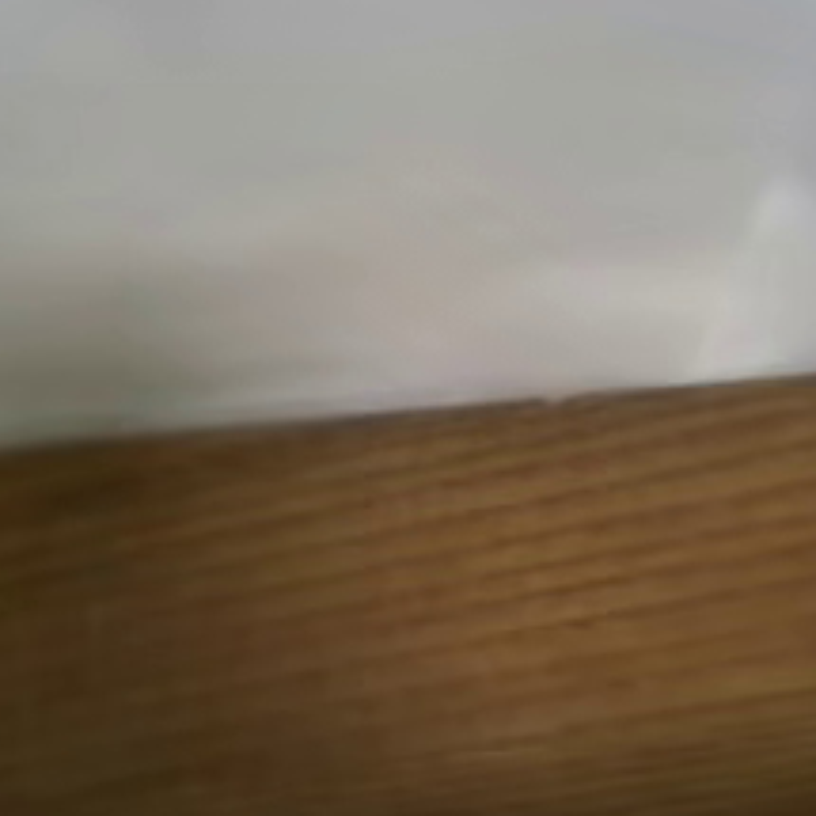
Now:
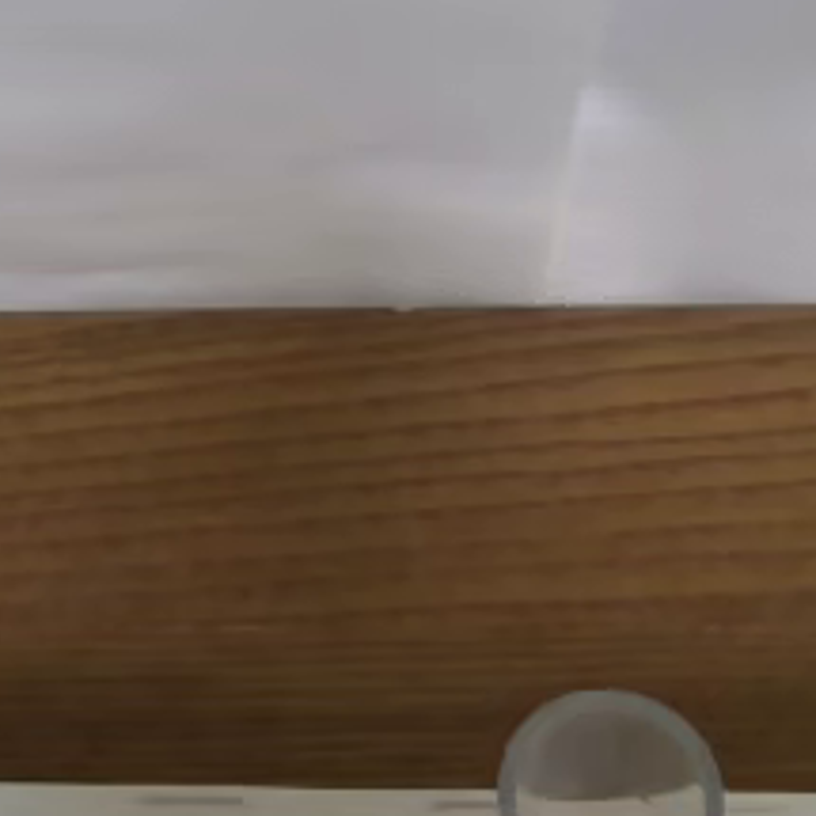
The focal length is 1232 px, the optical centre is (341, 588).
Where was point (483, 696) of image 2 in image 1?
[735, 801]
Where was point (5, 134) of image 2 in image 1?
[174, 262]
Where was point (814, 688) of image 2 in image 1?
out of view
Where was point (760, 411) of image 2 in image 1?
out of view
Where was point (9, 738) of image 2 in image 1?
out of view
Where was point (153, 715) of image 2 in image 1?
out of view
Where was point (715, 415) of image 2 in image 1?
out of view
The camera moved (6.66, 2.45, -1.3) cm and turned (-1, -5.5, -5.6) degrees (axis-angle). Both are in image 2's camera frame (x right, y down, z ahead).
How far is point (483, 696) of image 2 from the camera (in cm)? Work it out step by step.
Same point in image 1: (735, 801)
Lens distortion: small
Corrected for the turn = (735, 801) rotated by (1, 5.5, 5.6) degrees = (845, 831)
Shift in x = 845 - 483 = 362 px
Pixels from centre = 845 - 341 = 504 px
Depth = (focal length · move right - pixels from centre · move ahead) / shift = (1232 · 6.66 - 504 · (-1.3)) / 362 = (8205.12 - (-655.2)) / 362 = 8860.32 / 362 = 24.5 cm
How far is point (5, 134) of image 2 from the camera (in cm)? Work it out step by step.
Same point in image 1: (174, 262)
Lens distortion: small
Corrected for the turn = (174, 262) rotated by (1, 5.5, 5.6) degrees = (326, 232)
Shift in x = 326 - 5 = 321 px
Pixels from centre = 326 - 341 = -15 px
Depth = (focal length · move right - pixels from centre · move ahead) / shift = (1232 · 6.66 - (-15) · (-1.3)) / 321 = (8205.12 - 19.5) / 321 = 8185.62 / 321 = 25.5 cm
